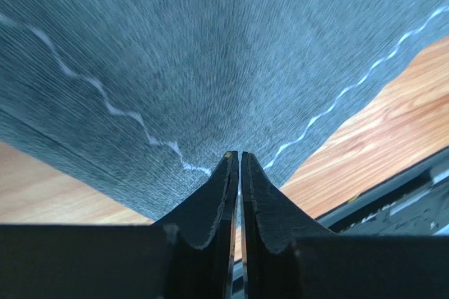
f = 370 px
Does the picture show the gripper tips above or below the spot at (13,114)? below
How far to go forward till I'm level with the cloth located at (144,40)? 1.1 in
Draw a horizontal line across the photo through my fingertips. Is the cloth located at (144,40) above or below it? above
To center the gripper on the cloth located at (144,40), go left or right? left
